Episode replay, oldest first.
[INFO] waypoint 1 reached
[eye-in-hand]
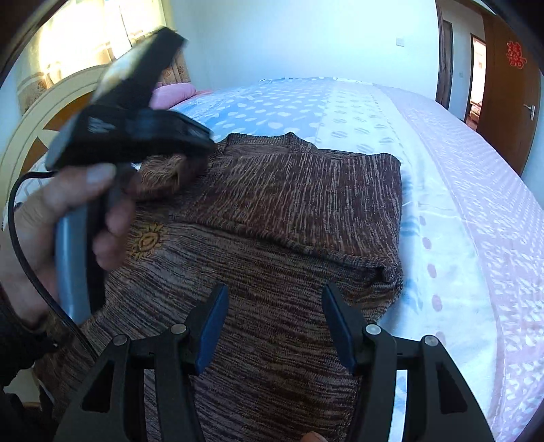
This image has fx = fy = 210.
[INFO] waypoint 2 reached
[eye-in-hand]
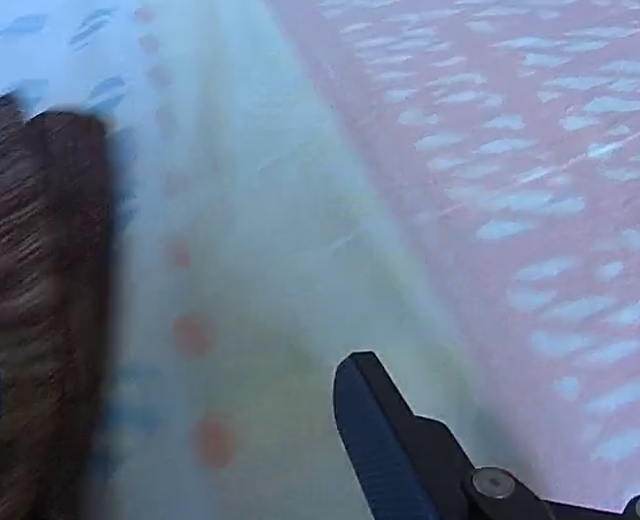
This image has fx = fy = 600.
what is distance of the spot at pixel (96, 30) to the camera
That's 27.4 centimetres.
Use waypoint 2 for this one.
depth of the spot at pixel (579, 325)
Roughly 14.5 centimetres.
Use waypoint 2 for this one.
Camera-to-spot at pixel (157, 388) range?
Roughly 14.5 centimetres.
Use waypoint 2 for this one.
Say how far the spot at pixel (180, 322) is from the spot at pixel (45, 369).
I'd say 3.9 centimetres.
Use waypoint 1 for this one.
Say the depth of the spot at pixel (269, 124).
Maybe 39.7 centimetres.
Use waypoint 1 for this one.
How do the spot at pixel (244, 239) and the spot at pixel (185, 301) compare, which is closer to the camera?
I'd say the spot at pixel (185, 301).
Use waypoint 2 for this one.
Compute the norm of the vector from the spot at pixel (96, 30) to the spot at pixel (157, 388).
21.0 centimetres or so.
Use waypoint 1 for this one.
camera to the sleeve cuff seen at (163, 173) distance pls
Depth: 30.1 centimetres.
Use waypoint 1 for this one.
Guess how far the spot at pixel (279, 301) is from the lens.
Close to 14.4 centimetres.
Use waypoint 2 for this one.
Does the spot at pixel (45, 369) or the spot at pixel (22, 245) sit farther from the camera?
The spot at pixel (22, 245) sits farther back.
